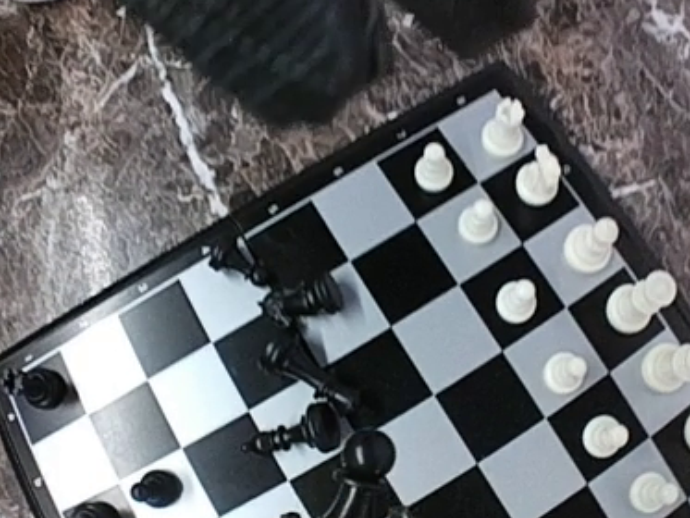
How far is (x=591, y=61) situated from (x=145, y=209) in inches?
9.04

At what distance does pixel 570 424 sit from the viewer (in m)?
0.230

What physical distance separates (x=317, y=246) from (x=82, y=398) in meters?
0.119

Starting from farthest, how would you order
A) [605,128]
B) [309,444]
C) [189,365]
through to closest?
1. [605,128]
2. [189,365]
3. [309,444]

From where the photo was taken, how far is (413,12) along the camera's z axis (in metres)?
0.099

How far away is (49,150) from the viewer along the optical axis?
302mm

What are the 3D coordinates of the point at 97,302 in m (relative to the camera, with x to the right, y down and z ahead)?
(-0.107, 0.020, 0.261)

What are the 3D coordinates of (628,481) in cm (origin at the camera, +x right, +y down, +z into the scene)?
(11.0, 8.8, 22.1)

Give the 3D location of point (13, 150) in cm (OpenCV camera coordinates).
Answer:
(-17.7, -5.6, 30.5)

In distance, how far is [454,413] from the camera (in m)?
0.236

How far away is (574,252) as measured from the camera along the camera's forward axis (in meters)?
0.242

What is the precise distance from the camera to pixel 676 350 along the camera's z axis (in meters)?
0.209

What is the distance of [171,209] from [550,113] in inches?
7.24

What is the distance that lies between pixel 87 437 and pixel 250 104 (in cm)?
22.5

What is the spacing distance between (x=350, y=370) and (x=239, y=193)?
0.322 feet

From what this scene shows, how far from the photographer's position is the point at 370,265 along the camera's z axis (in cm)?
25.5

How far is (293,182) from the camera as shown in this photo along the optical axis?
268mm

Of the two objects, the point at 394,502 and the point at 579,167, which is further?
the point at 579,167

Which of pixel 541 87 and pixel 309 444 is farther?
pixel 541 87

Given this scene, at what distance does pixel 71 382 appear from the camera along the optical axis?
251mm

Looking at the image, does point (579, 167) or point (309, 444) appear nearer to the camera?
point (309, 444)

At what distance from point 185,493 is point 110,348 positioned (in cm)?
6.8

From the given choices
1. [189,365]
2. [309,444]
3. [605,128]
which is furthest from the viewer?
[605,128]
